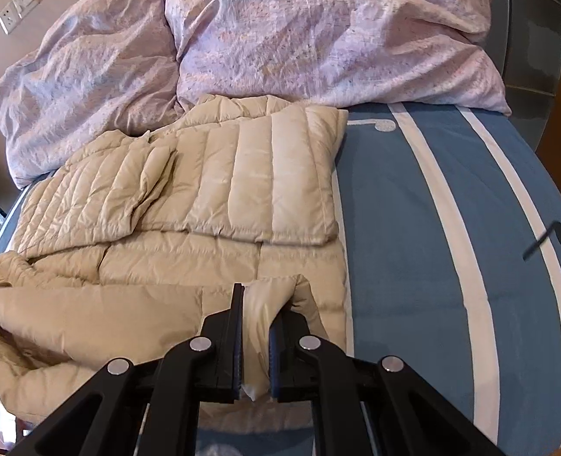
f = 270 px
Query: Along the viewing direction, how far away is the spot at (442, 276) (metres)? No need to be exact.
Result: Somewhere near 0.22 metres.
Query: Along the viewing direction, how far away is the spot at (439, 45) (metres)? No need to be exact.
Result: Somewhere near 0.28 metres.
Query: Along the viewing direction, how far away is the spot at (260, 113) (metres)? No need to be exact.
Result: Somewhere near 0.36 metres.
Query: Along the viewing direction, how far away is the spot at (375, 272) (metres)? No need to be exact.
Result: Somewhere near 0.24 metres.
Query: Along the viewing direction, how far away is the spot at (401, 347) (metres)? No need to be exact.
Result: Somewhere near 0.19 metres.
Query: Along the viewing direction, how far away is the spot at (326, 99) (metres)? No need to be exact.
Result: Somewhere near 0.37 metres.
